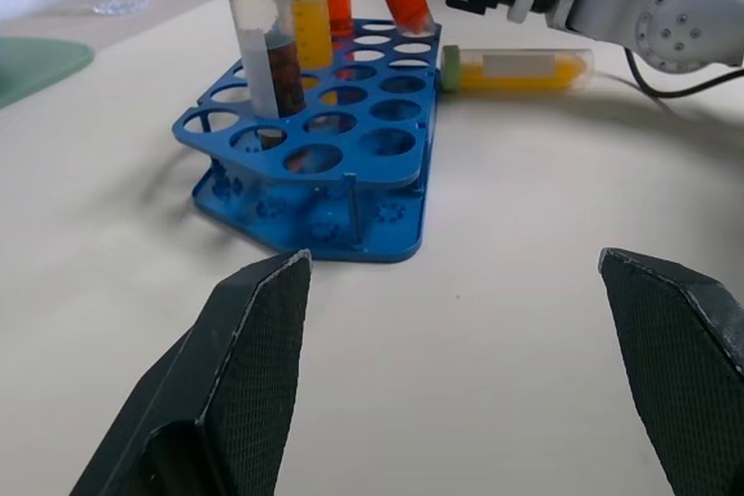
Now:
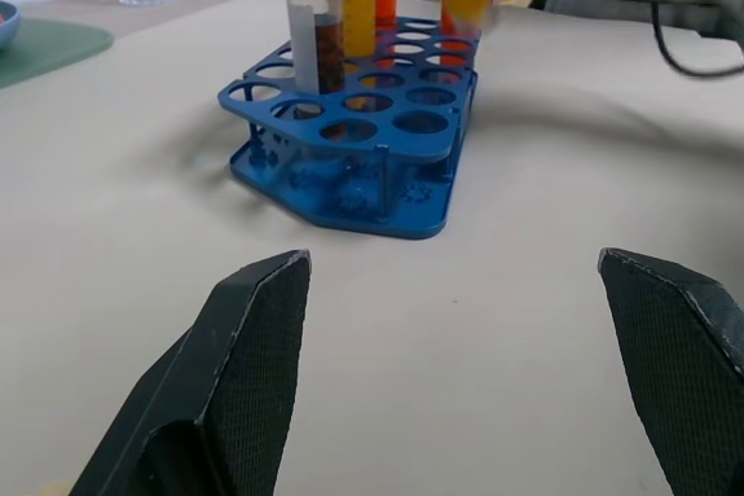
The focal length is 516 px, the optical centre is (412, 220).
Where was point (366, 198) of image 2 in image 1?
[338, 223]
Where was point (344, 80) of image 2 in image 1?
[304, 99]
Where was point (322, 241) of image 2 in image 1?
hidden
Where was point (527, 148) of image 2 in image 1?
[507, 152]
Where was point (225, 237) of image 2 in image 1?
[192, 277]
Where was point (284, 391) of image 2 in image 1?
on the gripper
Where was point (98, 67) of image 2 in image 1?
[69, 90]
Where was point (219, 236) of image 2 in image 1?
[185, 276]
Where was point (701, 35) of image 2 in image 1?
hidden
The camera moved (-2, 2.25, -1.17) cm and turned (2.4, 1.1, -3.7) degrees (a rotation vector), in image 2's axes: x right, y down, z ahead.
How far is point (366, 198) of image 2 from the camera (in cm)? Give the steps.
In image 1: (338, 223)
Lens distortion: small
Corrected for the turn = (338, 223) rotated by (-2.4, -1.1, 3.7) degrees = (327, 240)
Disparity in y = 240 - 198 = 42 px
Pixels from centre = 240 - 220 = 20 px
Depth = (focal length * move down - pixels from centre * move ahead) / disparity = (516 * 2.25 - 20 * (-1.17)) / 42 = (1161 - (-23.4)) / 42 = 1184.4 / 42 = 28.2 cm
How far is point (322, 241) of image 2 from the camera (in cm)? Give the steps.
In image 1: hidden, so can't triangulate
Depth by eye ≈ 25.5 cm
